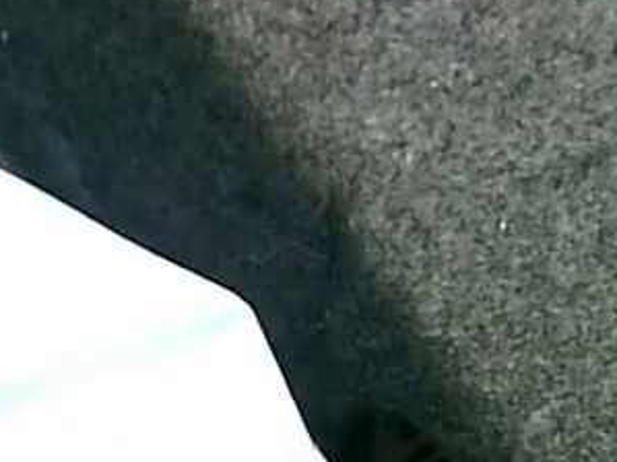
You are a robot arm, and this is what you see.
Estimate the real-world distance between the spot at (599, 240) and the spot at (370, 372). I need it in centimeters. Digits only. 3.7
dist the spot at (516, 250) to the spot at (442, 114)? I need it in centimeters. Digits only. 2.2
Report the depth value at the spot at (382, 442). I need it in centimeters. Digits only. 12.4
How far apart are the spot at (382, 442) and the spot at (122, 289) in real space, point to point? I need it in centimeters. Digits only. 4.0
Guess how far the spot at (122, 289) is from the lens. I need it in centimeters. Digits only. 12.1
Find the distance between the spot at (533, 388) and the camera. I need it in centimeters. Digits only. 14.1
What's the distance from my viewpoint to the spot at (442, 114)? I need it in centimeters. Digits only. 13.3
